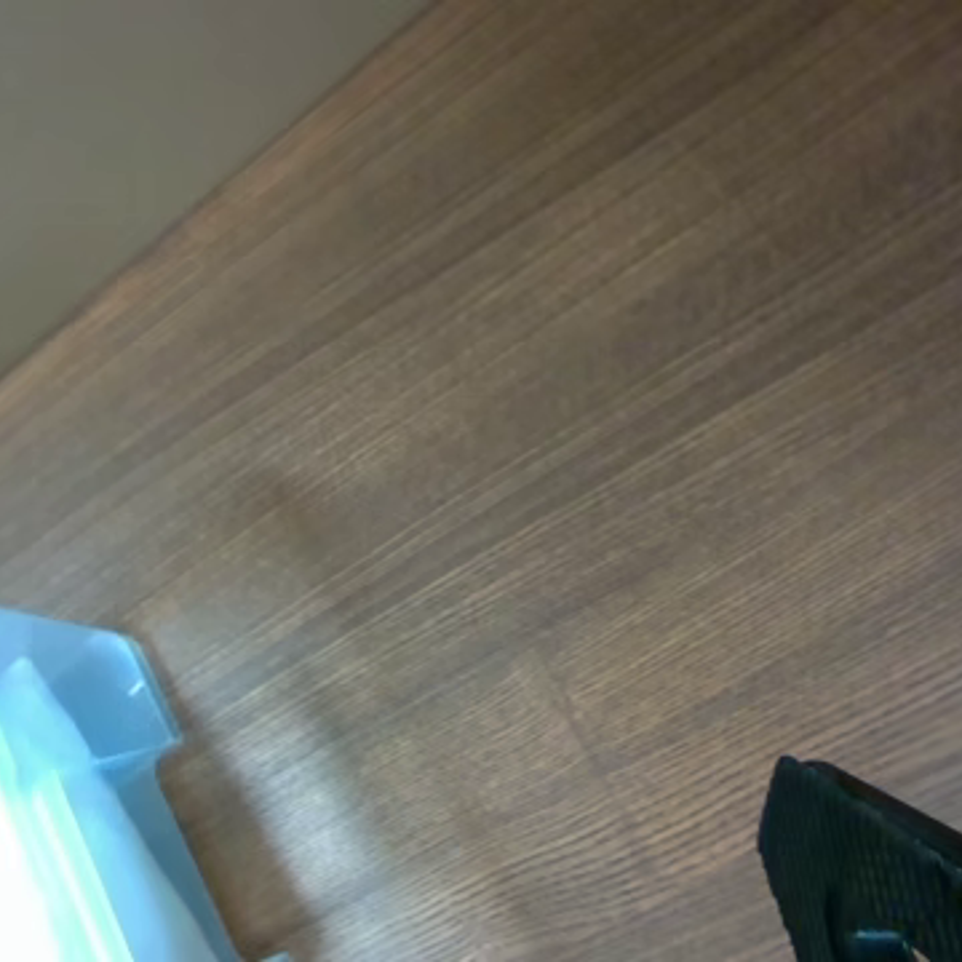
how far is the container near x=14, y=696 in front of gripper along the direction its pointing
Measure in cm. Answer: Approximately 17.7 cm.
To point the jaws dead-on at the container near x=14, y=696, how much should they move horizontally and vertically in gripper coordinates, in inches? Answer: It's 5.0 in left and 5.1 in down in the gripper's frame.
